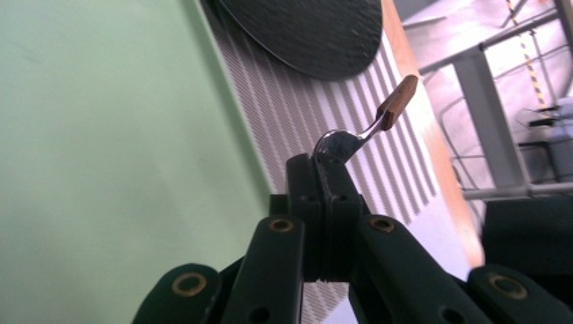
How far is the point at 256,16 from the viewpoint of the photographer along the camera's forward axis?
20.6 centimetres

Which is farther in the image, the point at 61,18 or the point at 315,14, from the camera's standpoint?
the point at 315,14

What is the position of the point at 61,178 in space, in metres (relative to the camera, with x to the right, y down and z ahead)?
(-0.101, 0.007, 0.132)

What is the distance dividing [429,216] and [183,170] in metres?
0.28

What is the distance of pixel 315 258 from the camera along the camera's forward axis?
0.08m

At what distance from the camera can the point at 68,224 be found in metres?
0.13

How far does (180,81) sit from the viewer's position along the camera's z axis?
6.80 inches

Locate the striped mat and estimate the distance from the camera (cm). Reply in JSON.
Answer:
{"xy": [318, 107], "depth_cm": 24.4}

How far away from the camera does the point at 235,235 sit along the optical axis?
17.8 cm

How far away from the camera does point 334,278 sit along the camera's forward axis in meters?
0.08

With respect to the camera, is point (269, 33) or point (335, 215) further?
point (269, 33)

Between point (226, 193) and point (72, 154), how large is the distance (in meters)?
0.08

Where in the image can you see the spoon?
(383, 116)

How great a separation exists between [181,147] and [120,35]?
6.8 centimetres

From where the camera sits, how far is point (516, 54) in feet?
9.97

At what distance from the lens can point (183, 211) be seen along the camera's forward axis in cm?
16.1

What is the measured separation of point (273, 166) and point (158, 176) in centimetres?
7.8

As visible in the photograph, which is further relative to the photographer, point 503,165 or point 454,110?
point 454,110

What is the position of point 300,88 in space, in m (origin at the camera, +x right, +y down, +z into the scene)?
(0.012, -0.060, 0.235)
